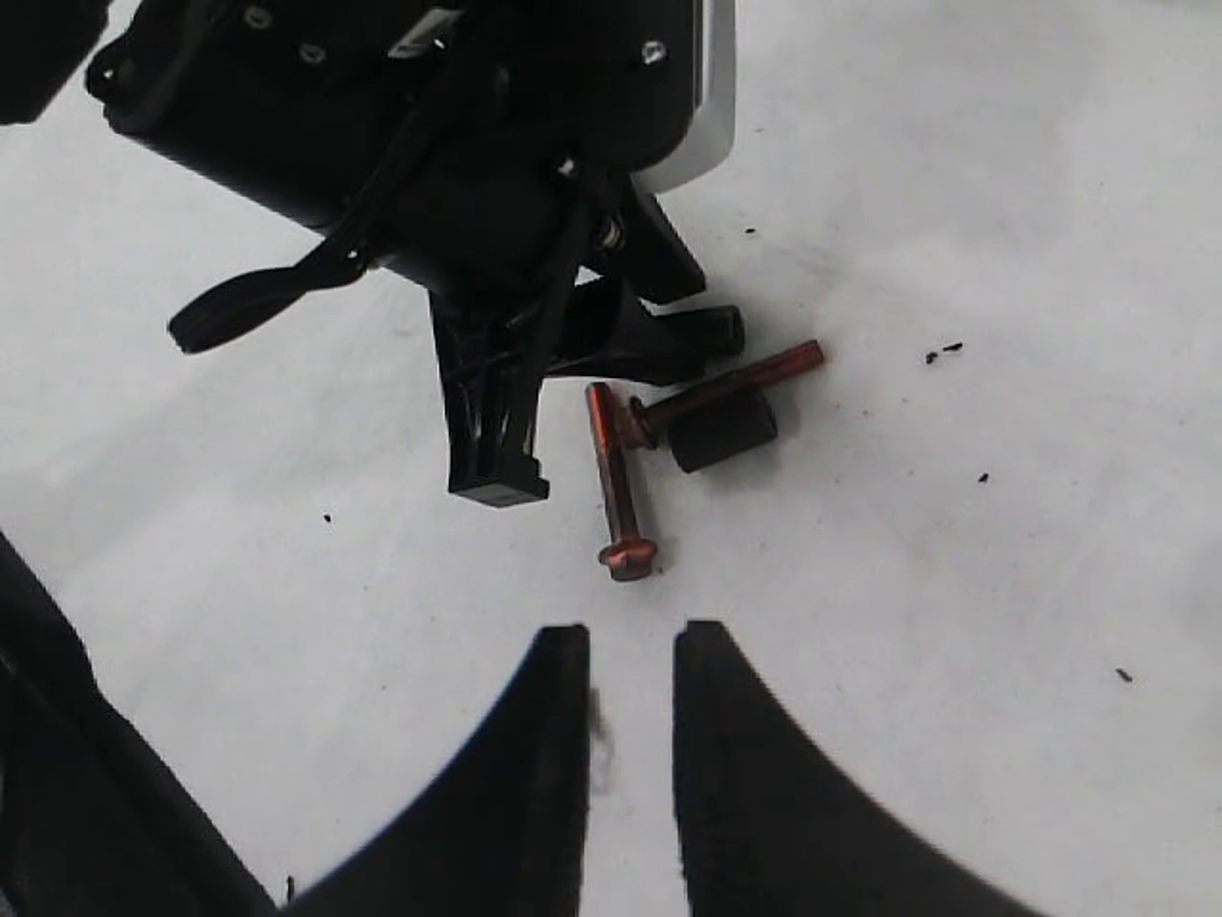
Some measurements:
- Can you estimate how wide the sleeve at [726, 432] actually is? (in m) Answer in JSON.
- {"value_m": 0.018}
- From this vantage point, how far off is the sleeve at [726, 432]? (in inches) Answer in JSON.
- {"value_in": 11.8}
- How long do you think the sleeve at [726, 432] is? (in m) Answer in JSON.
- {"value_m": 0.036}
